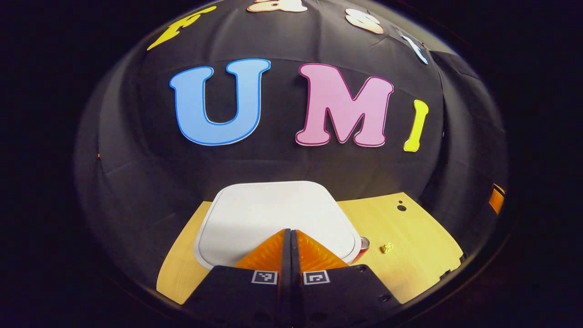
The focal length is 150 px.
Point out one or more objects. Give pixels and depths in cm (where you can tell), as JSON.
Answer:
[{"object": "small crumpled yellow paper", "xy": [387, 247], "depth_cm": 37.8}, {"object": "light wooden desktop", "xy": [410, 237]}, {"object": "red pop can", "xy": [364, 243], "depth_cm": 32.1}]

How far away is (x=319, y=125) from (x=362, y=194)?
463 millimetres

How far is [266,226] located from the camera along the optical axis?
0.174 meters

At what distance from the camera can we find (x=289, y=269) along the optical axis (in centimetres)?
7.4

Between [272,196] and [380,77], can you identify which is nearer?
[272,196]

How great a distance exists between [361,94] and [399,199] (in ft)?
2.253

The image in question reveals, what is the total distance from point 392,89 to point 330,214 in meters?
0.550

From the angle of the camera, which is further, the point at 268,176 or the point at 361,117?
the point at 268,176

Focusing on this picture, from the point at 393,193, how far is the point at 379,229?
350mm

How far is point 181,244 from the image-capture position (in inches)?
14.21

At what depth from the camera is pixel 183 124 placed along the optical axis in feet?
1.167

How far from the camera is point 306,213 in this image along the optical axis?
202mm

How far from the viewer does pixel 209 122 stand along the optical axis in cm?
37.4

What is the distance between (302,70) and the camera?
1.082 feet

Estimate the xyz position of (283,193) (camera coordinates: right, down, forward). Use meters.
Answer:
(-0.014, 0.048, 0.259)

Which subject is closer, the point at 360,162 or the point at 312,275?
the point at 312,275

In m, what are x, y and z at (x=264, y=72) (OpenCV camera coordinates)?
(-0.078, -0.316, 0.322)

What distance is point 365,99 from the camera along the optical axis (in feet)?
1.274
